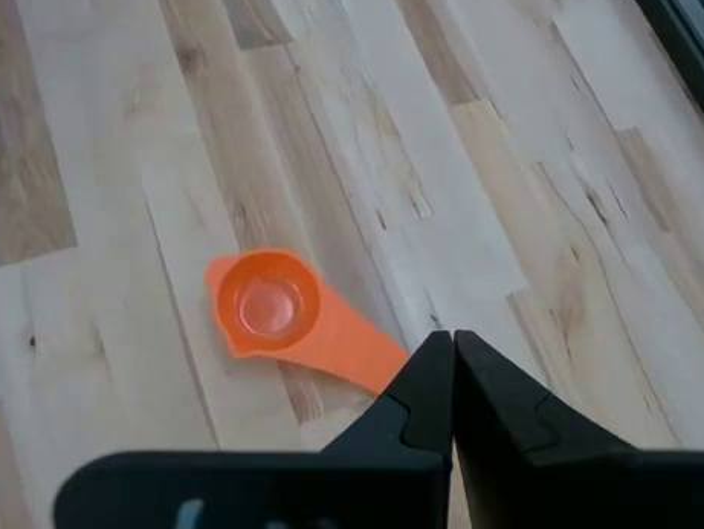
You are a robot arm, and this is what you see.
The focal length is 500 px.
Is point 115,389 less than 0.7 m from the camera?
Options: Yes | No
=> Yes
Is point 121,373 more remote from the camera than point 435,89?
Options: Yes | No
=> No
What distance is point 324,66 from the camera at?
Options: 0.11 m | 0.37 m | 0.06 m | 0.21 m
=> 0.37 m
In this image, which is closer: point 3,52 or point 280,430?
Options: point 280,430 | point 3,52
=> point 280,430
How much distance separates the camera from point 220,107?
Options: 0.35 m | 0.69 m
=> 0.35 m
